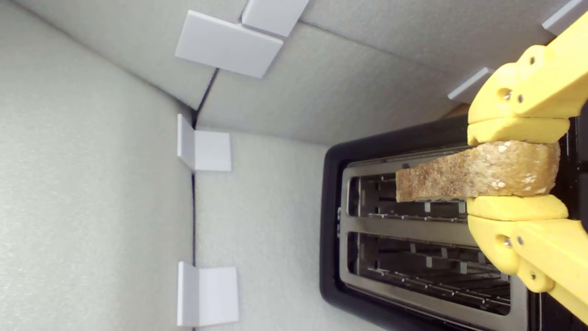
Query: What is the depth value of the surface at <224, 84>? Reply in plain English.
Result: Its depth is about 21.2 inches.
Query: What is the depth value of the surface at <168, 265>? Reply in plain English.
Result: Around 16.5 inches.
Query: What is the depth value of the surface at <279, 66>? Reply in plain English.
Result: 20.2 inches from the camera.
